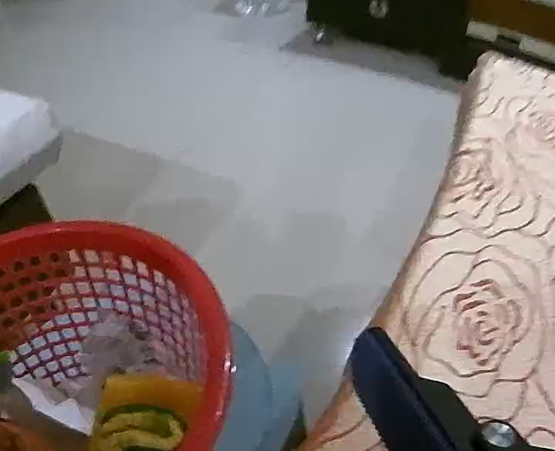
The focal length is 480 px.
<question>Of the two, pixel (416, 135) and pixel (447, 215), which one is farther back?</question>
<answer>Pixel (416, 135)</answer>
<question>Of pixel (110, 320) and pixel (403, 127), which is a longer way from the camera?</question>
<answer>Pixel (403, 127)</answer>
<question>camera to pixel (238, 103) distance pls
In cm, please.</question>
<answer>125 cm</answer>
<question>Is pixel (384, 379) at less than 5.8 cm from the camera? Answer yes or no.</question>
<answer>No</answer>
